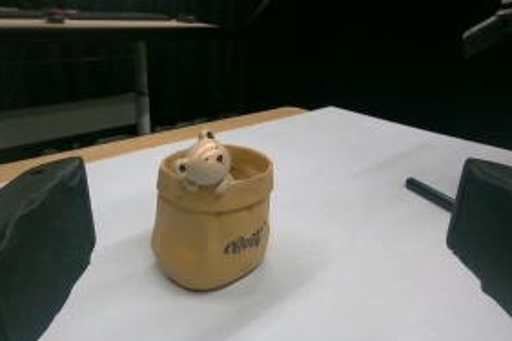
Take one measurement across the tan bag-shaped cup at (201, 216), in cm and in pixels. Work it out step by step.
Actual span ≈ 7.5 cm
Edge pixels: (157, 213), (268, 221)
Span in the image = sqrt((268 - 157)^2 + (221 - 213)^2) = 111 px
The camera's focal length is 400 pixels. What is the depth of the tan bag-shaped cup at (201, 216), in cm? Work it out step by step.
Distance from the camera = focal length * actual span / span in the image = 400 * 7.5 / 111 = 27.0 cm
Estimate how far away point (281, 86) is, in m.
1.54
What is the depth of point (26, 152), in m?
2.03
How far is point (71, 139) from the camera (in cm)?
216.3
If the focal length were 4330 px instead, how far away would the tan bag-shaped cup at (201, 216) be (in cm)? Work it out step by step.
Distance from the camera = focal length * actual span / span in the image = 4330 * 7.5 / 111 = 292.6 cm
